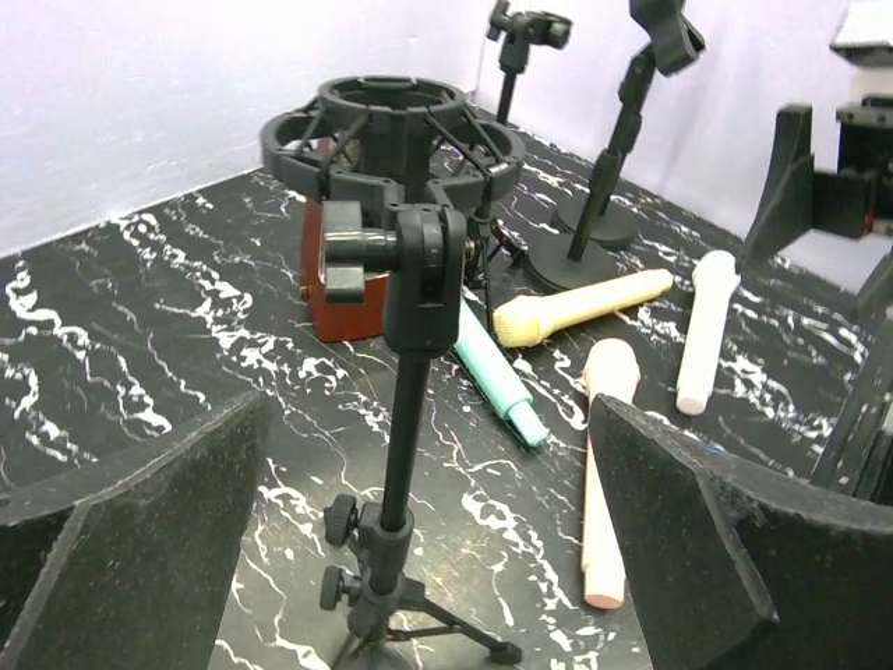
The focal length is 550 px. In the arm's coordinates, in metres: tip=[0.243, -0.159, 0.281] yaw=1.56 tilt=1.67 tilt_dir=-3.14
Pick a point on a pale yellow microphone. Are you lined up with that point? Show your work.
Pale yellow microphone: pixel (525, 320)
Spot straight below the gripper: (386, 629)
Gap right in the picture: about 0.112 m
Gap up in the picture: about 0.284 m
Picture right, in the arm's axes = (cos(yaw), sin(yaw)) = (cos(1.56), sin(1.56)) = (0.011, 1.000)
Picture up, in the arm's axes = (-sin(yaw), cos(yaw)) = (-1.000, 0.011)
Move = gap right * picture right + gap up * picture up = 0.112 * (0.011, 1.000) + 0.284 * (-1.000, 0.011) = (-0.283, 0.115) m
New position = tip + move = (0.243, -0.159) + (-0.283, 0.115) = (-0.040, -0.044) m
Distance to move = sqrt((-0.283)^2 + 0.115^2) = 0.305 m
Lined up (within 0.02 m)? 0.305 >= 0.02, so no
